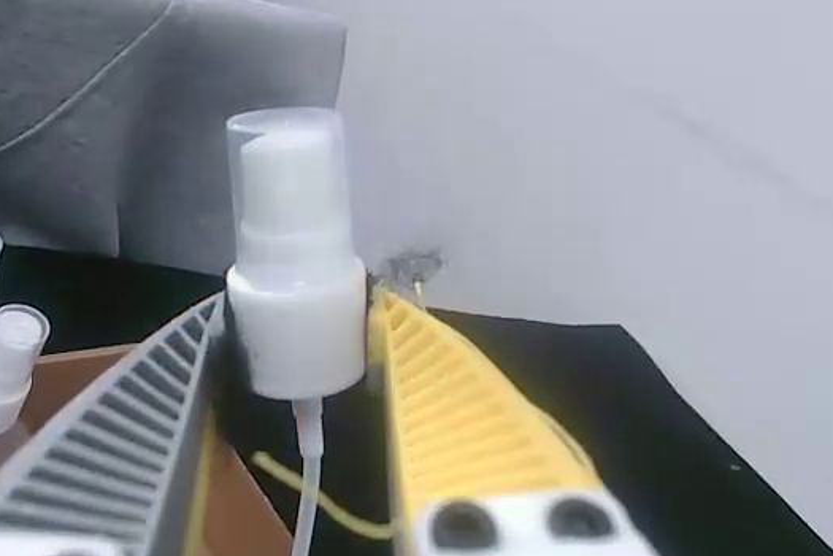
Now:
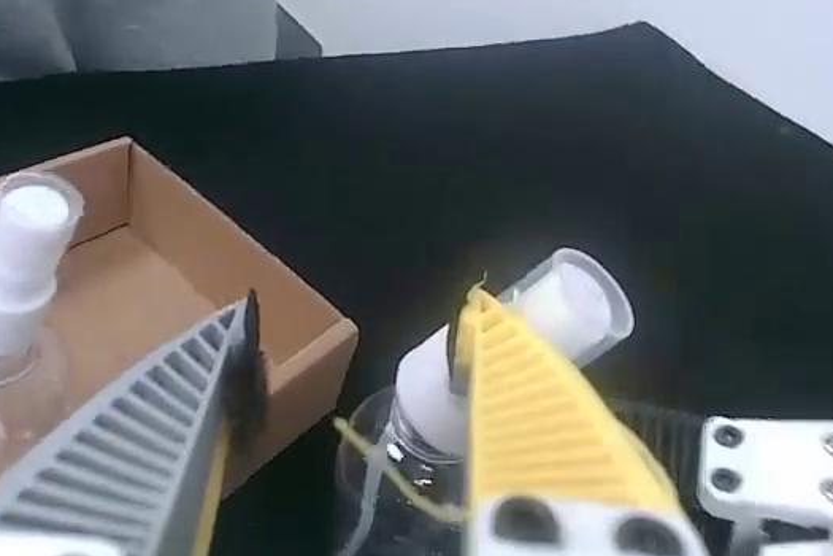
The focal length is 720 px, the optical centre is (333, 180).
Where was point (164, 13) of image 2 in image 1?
[207, 226]
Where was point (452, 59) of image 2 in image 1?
hidden
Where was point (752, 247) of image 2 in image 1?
out of view
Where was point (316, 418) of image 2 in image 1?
out of view
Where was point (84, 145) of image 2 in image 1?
[111, 330]
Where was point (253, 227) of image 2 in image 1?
hidden
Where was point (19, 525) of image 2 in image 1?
on the gripper
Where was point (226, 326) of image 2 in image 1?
on the gripper
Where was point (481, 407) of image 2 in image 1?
on the gripper
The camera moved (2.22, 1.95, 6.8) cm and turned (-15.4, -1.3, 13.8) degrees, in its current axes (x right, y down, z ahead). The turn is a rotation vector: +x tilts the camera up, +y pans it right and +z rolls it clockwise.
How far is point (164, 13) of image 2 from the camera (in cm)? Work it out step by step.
In image 1: (207, 226)
Lens distortion: small
With the camera's turn undone = (207, 226) rotated by (15.4, 1.3, -13.8) degrees = (213, 60)
Shift in x = 213 - 164 = 49 px
Pixels from centre = 213 - 333 = -120 px
Depth = (focal length * move right - pixels from centre * move ahead) / shift = (720 * 2.22 - (-120) * 6.8) / 49 = (1598.4 - (-816)) / 49 = 2414.4 / 49 = 49.3 cm
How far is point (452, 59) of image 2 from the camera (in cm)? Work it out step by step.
In image 1: hidden, so can't triangulate
Depth: about 57.3 cm
